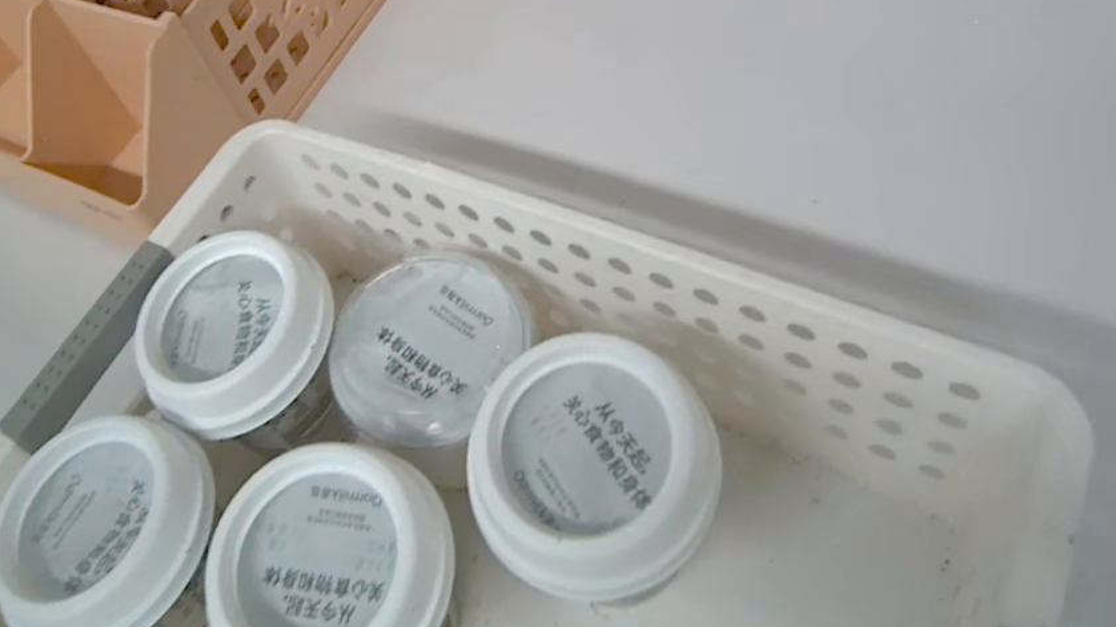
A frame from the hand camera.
**Question:** The yogurt cup near (593, 461) — depth?
**Answer:** 25.5 centimetres

**Question:** How wide must the gripper open to fit around the yogurt cup near (593, 461)?
**Answer:** 6.9 centimetres

